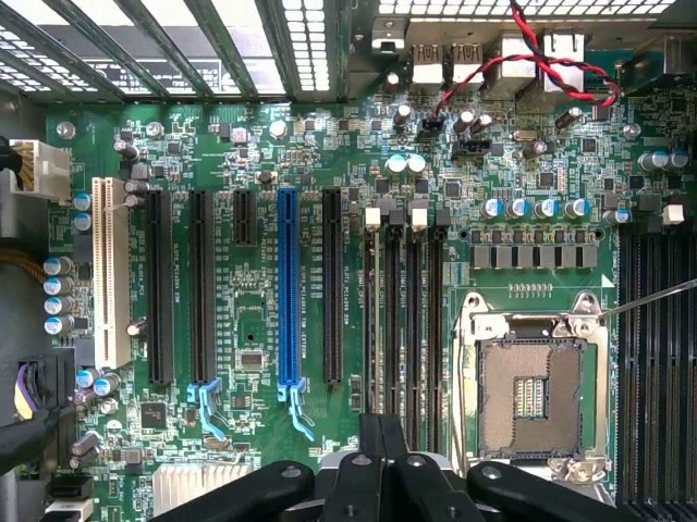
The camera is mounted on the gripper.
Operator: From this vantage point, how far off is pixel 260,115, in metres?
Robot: ~0.205 m
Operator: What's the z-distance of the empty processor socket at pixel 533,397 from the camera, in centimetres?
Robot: ~20.9 cm
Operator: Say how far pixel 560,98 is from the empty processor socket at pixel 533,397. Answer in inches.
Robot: ~5.5 in
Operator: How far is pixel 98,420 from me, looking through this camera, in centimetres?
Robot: ~20.7 cm
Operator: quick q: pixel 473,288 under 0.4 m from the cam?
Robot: Yes
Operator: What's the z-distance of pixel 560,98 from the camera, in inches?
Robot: ~7.3 in
